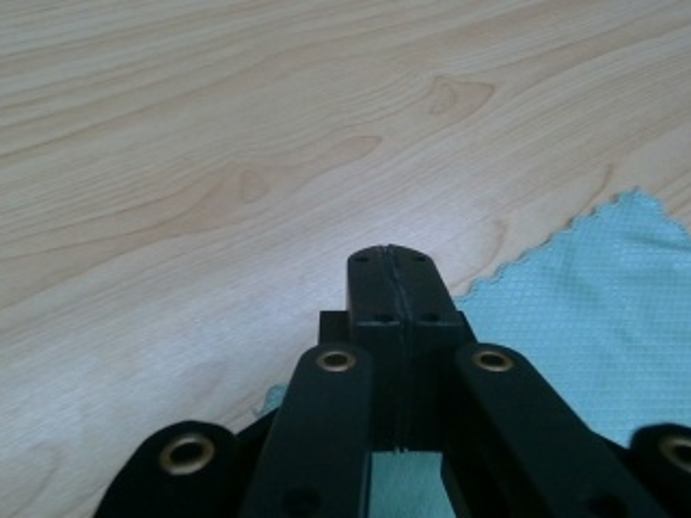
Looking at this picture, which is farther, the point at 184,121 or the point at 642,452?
the point at 184,121

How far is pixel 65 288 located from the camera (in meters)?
0.152

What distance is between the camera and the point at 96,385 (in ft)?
0.459

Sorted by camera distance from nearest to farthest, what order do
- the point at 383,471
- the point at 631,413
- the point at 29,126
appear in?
the point at 383,471
the point at 631,413
the point at 29,126

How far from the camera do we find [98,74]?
0.645ft

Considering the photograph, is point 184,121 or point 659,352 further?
point 184,121

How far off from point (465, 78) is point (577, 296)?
0.375 feet

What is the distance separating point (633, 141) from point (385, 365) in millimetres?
195

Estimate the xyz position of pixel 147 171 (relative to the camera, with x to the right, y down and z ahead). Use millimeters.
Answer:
(-75, -33, 177)

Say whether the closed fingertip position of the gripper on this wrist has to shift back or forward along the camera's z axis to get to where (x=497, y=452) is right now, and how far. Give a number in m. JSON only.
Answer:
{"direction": "back", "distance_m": 0.054}

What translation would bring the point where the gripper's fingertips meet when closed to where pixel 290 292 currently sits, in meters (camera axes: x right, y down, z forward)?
(-0.027, 0.004, 0.048)

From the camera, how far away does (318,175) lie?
18.5 cm

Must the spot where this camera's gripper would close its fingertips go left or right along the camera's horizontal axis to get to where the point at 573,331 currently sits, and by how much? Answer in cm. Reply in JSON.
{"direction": "right", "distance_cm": 7.3}

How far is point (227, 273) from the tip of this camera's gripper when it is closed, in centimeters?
6.9

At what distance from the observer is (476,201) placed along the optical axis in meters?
0.189

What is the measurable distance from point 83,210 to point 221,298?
6.2cm

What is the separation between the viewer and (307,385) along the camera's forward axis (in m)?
0.069

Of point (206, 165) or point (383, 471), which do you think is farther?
point (206, 165)

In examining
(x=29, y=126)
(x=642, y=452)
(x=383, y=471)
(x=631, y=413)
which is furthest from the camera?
(x=29, y=126)

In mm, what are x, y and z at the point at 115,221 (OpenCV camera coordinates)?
(-82, -14, 166)

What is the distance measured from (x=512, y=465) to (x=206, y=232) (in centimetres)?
13.7

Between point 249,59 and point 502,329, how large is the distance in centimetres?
15.9

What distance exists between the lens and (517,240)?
0.182 metres

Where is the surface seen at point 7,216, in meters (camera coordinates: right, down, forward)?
(-0.119, -0.015, 0.162)

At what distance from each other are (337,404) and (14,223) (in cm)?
15.3

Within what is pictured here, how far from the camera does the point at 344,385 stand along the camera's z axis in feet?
0.227

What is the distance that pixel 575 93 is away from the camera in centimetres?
22.6
